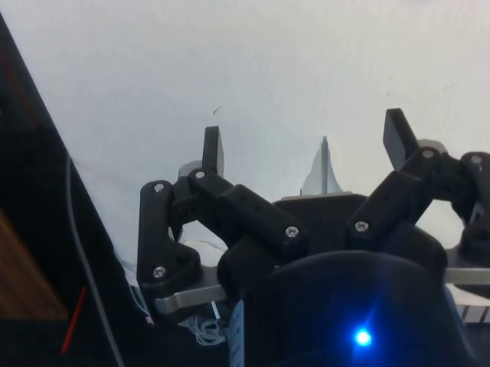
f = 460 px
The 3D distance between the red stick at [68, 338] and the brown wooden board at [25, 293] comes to 14.3cm.
